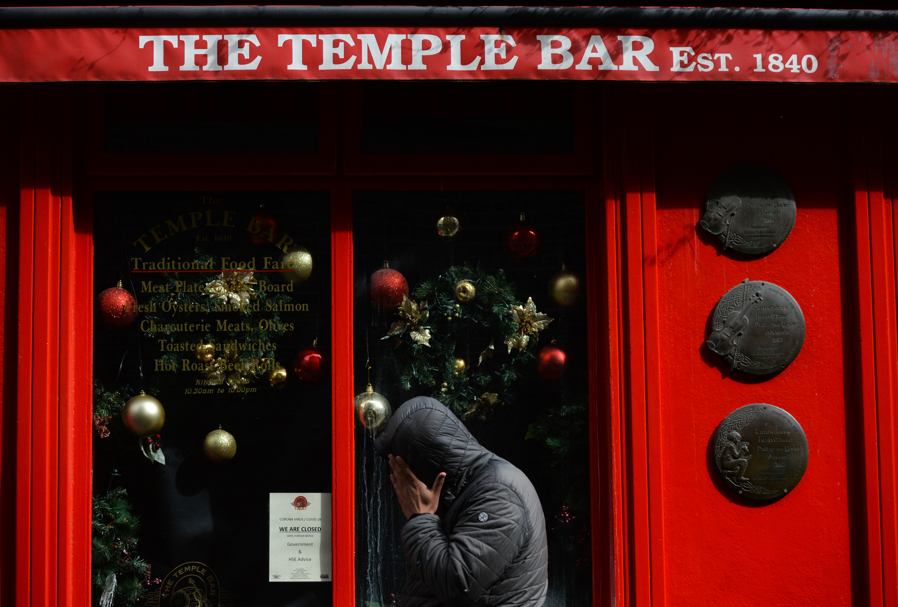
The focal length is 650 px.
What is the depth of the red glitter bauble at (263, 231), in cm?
394.7
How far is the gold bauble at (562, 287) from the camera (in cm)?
392.8
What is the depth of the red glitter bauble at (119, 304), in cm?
382.2
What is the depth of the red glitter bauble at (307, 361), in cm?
383.8
